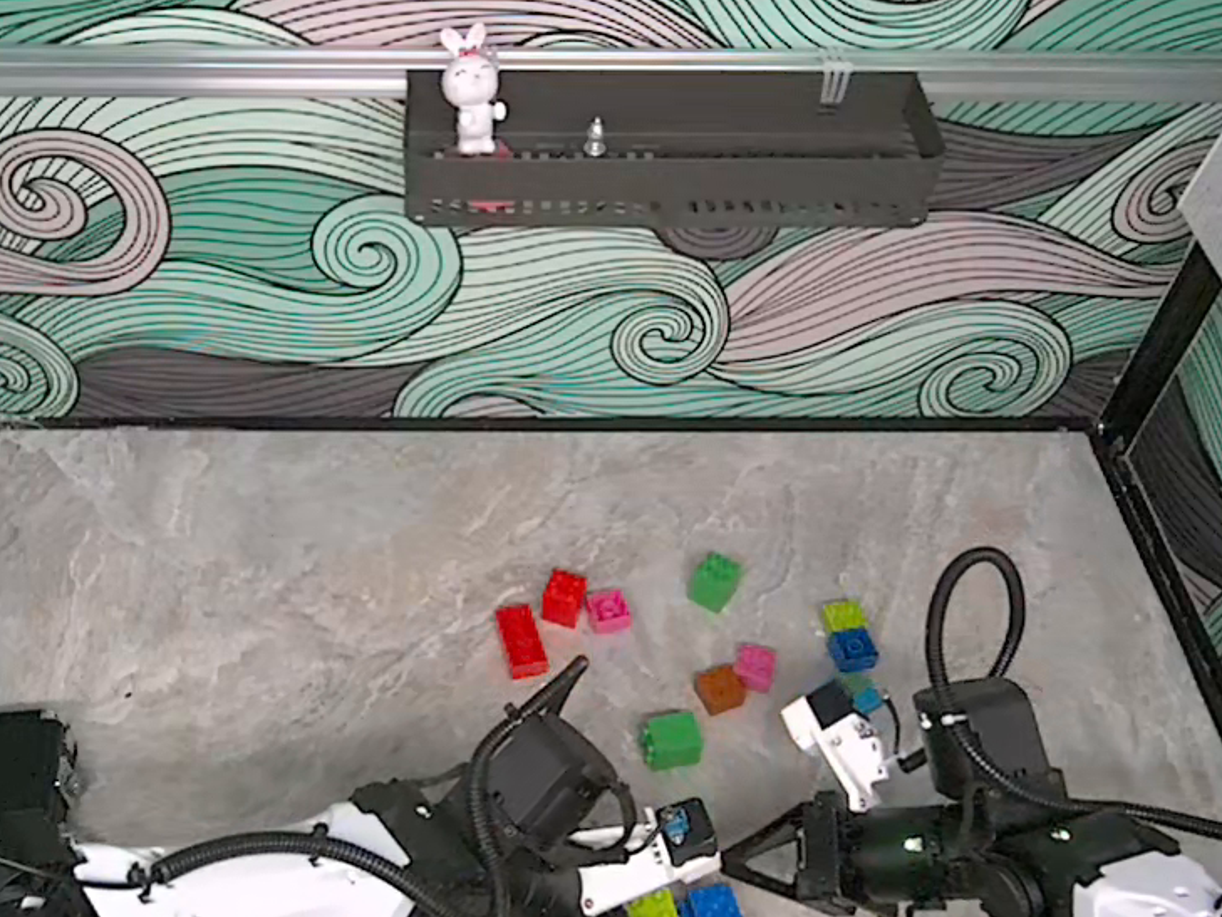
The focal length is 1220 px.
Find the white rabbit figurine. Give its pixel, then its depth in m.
(470, 72), 0.906 m
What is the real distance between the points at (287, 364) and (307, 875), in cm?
75.6
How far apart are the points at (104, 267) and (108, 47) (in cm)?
21.6
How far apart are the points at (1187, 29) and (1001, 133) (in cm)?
14.9
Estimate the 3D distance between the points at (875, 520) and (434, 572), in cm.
42.5
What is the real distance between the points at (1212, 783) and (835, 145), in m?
0.595
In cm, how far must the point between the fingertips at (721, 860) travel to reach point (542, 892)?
16.2
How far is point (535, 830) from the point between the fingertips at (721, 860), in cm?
20.0
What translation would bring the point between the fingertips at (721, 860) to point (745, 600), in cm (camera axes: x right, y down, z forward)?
7.5, -15.8, 27.9
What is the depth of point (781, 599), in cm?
110.2
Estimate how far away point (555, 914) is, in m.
0.734
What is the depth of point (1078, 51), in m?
0.971
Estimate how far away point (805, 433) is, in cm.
125.6
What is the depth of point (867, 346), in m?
1.217
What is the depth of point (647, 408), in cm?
126.1
